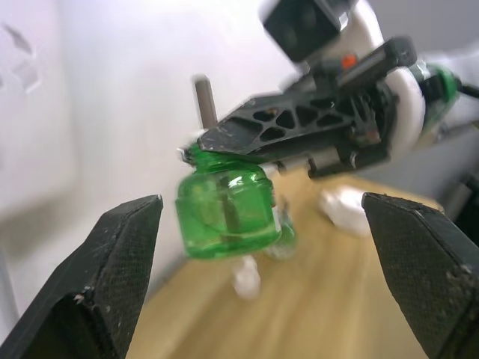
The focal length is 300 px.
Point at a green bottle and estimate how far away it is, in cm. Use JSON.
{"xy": [227, 213], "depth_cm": 11.3}
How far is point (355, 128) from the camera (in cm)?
13.3
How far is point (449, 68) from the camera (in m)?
0.159
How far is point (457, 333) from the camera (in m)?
0.060
